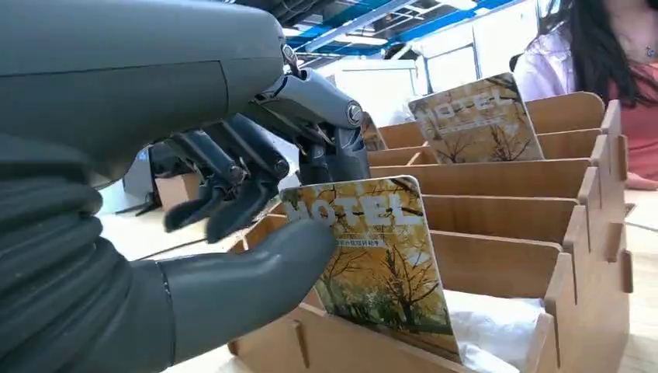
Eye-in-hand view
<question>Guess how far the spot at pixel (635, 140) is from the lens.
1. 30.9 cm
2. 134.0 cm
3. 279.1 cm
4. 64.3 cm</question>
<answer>4</answer>
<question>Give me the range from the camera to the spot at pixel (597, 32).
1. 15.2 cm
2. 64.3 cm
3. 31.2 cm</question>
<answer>2</answer>
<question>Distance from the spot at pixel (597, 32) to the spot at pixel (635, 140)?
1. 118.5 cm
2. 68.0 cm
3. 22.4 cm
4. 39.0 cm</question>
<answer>3</answer>
